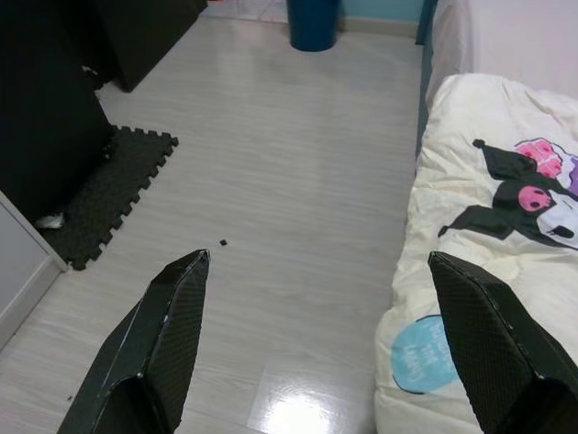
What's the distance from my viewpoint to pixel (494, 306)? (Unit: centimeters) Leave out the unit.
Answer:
8.0
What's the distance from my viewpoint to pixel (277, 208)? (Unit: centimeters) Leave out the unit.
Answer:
108.8
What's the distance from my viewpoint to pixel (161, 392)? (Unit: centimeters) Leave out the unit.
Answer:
7.3
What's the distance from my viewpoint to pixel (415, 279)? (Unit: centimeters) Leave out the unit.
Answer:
45.0
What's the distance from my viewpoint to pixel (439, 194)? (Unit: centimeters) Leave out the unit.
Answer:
51.1
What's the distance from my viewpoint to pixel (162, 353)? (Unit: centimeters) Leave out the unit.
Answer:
7.4
